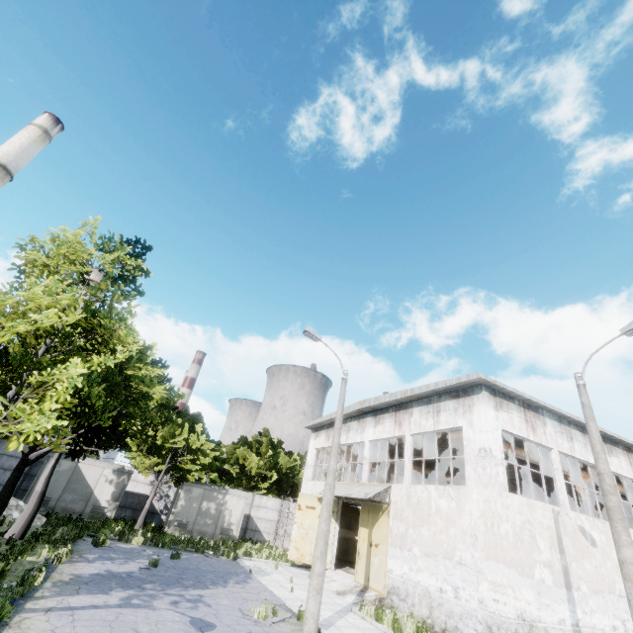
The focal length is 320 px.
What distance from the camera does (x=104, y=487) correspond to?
2217 cm

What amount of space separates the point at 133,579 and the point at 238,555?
36.7ft

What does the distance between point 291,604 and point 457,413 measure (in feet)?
35.5

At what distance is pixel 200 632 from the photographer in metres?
8.57

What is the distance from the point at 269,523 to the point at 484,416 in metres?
24.0

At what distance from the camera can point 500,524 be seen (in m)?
12.4

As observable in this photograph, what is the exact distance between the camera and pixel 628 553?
8.34 metres

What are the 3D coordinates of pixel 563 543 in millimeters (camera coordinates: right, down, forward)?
(10508, 9665, 13477)

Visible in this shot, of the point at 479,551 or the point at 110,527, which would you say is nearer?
the point at 479,551

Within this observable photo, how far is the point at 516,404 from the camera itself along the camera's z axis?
1585cm

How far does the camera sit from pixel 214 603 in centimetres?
1098

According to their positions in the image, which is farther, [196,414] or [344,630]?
[196,414]

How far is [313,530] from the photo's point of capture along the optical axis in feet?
69.5

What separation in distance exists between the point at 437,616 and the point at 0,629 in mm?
14328

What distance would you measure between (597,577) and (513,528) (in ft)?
17.0

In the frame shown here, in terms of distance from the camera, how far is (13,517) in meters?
16.5

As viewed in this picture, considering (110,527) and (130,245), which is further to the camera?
(110,527)

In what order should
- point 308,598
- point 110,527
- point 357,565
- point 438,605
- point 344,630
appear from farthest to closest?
point 110,527 > point 357,565 > point 438,605 > point 344,630 > point 308,598

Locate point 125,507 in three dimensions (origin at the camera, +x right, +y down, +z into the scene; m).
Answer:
(-15.18, 15.18, 25.11)

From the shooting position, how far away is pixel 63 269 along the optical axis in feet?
30.2

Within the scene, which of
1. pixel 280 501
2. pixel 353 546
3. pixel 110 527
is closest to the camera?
pixel 110 527

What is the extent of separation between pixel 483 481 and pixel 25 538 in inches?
801

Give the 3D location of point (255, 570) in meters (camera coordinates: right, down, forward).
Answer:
(-3.39, 14.13, 17.62)
